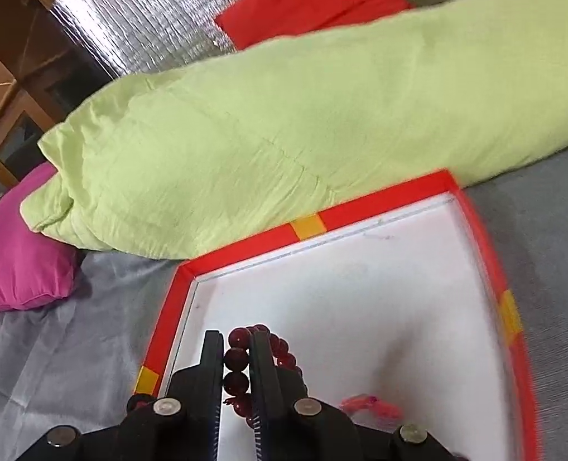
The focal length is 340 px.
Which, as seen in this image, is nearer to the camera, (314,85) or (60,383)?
(314,85)

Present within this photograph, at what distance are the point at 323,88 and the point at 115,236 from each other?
27.8 centimetres

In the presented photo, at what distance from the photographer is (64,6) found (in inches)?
26.67

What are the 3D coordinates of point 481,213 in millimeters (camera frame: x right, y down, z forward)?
(150, -15, 229)

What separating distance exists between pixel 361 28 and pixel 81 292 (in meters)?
0.58

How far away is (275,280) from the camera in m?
0.29

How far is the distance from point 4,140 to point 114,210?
2.620 ft

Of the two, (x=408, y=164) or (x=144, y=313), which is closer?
(x=408, y=164)

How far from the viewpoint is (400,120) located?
25.4 centimetres

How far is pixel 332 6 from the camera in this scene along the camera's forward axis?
609 mm

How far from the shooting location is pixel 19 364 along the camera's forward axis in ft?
1.54

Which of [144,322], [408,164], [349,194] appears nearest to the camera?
[408,164]

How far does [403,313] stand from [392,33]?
239 mm

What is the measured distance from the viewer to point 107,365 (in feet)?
1.09

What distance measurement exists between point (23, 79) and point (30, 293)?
598mm

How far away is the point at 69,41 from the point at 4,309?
807mm

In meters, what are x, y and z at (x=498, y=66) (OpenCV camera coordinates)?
(0.172, -0.128, 0.207)

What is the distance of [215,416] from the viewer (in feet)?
0.25

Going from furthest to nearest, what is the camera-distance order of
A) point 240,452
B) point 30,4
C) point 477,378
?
point 30,4 > point 240,452 > point 477,378

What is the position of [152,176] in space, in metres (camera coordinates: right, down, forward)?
(-0.134, -0.057, 0.332)

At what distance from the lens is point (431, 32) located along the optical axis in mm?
250

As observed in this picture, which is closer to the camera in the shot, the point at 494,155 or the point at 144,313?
the point at 494,155

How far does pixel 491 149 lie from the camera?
22.6 cm
